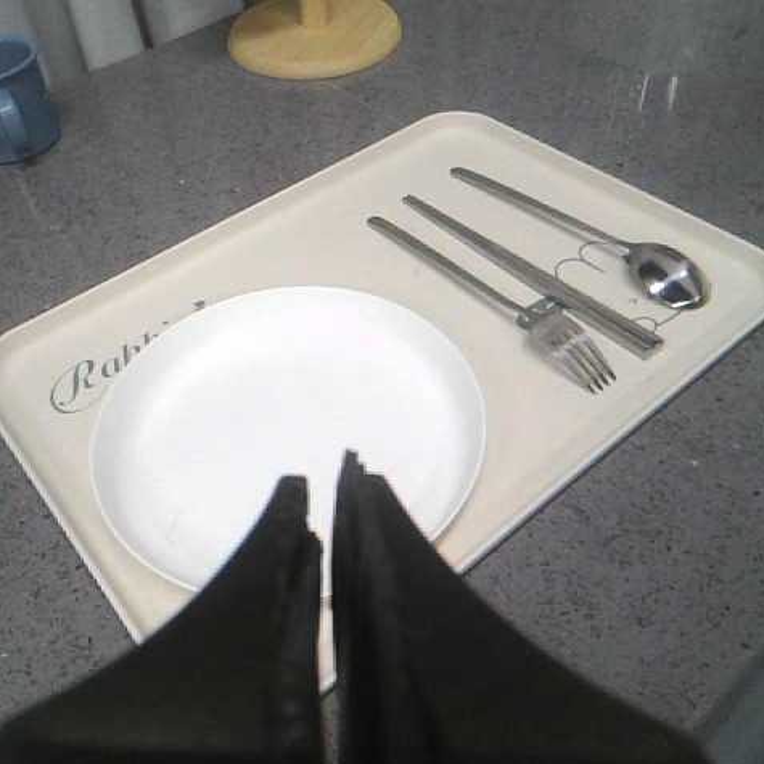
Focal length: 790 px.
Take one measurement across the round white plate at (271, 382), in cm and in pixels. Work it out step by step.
Actual size: about 17.9 cm
Edges: (94, 433), (483, 442)
Apparent size = sqrt((483 - 94)^2 + (442 - 433)^2) = 389 px
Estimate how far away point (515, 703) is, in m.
0.062
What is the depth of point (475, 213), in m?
0.494
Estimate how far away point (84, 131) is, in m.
0.611
